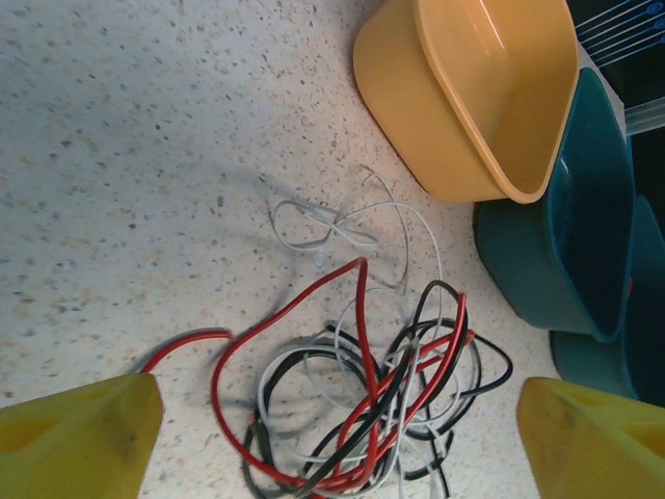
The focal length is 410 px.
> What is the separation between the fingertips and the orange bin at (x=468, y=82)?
33.5 centimeters
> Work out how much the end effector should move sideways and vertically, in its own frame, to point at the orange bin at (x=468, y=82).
right by 11.1 centimeters / up by 4.3 centimeters
